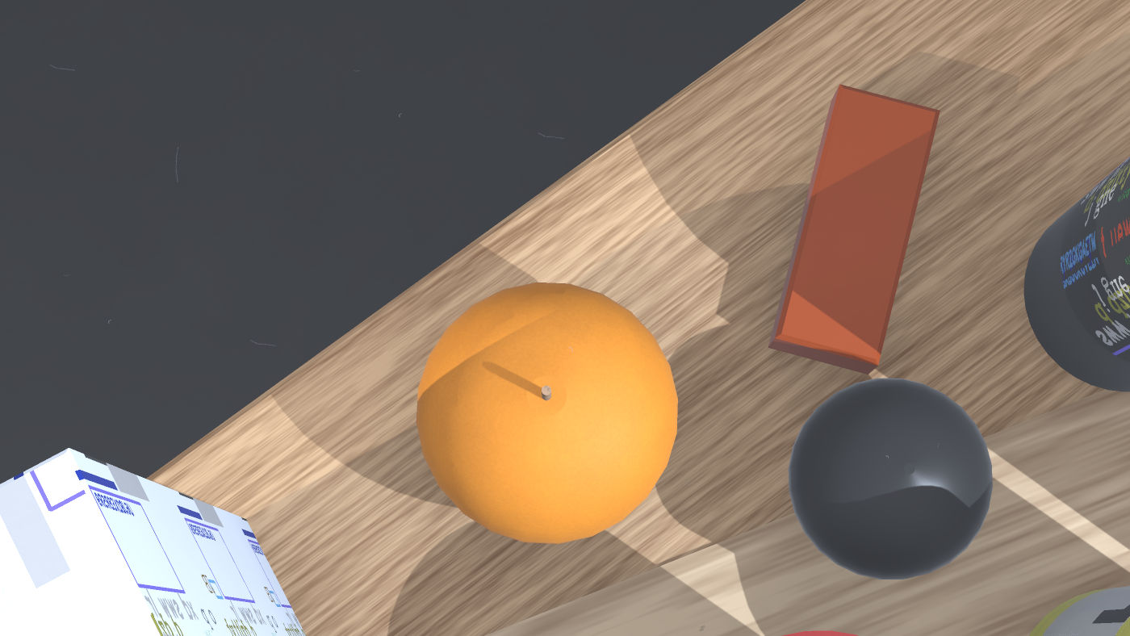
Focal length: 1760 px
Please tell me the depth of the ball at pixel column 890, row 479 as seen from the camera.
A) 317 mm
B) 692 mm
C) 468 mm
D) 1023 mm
C)
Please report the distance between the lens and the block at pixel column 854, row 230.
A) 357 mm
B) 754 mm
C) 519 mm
C)
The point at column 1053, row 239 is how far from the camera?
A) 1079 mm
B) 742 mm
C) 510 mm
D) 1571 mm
C)
